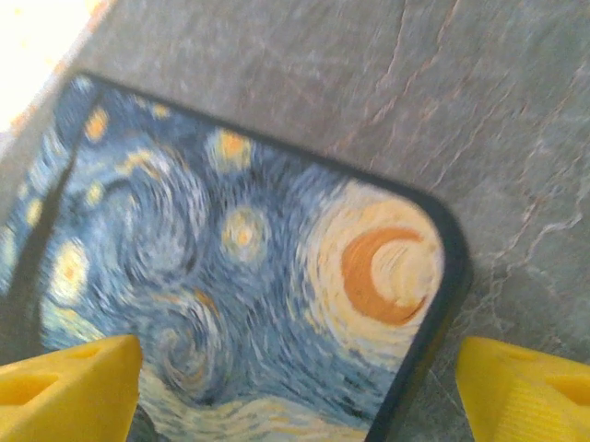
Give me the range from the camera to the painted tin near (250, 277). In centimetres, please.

Around 9.0 cm

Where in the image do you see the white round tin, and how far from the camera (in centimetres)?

Not in frame

